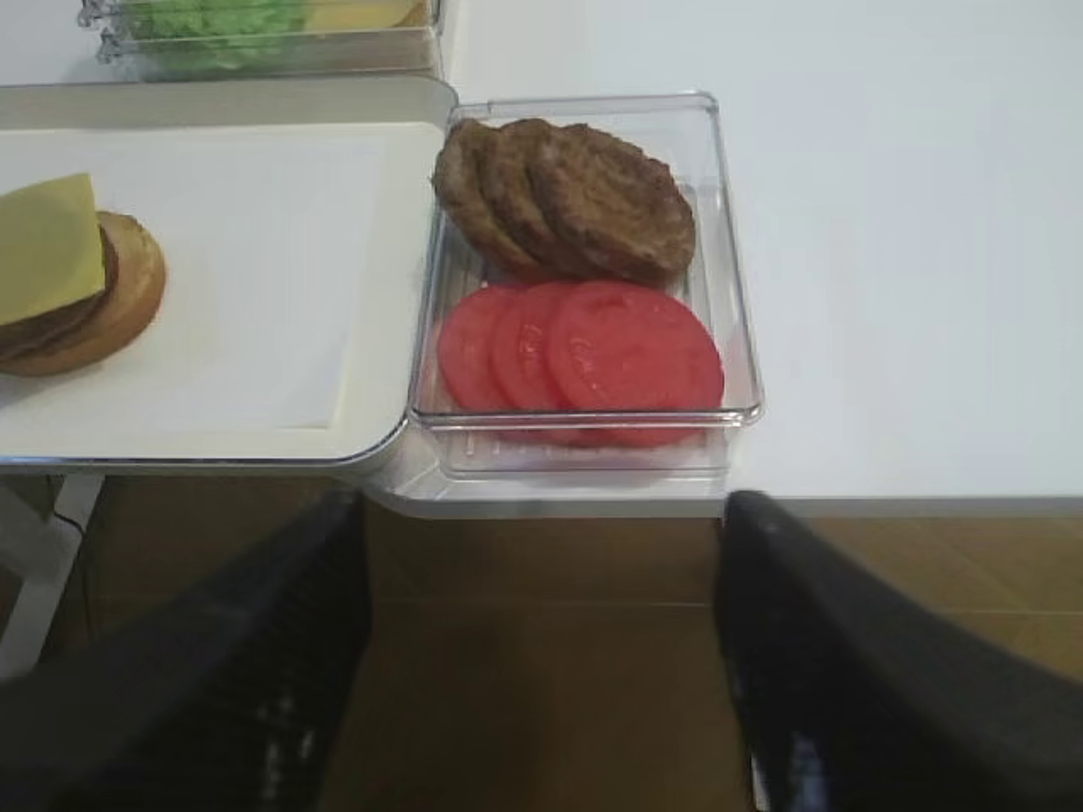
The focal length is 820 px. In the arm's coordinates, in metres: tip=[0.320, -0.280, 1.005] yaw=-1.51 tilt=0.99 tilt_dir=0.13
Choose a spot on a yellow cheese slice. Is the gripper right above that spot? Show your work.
Yellow cheese slice: pixel (51, 241)
Where the gripper would land: (593, 778)
Gap right in the image ≈ -0.236 m
Gap up in the image ≈ 0.216 m
Image right, in the arm's axes = (cos(yaw), sin(yaw)) = (cos(-1.51), sin(-1.51)) = (0.061, -0.998)
Image up, in the arm's axes = (-sin(yaw), cos(yaw)) = (0.998, 0.061)
Move = gap right × image right + gap up × image up = -0.236 × (0.061, -0.998) + 0.216 × (0.998, 0.061) = (0.201, 0.249) m
Goal = tip + move = (0.320, -0.280) + (0.201, 0.249) = (0.521, -0.031) m
Length of the move = √(0.201² + 0.249²) = 0.320 m
Lined up (within 0.02 m)? 0.320 ≥ 0.02, so no
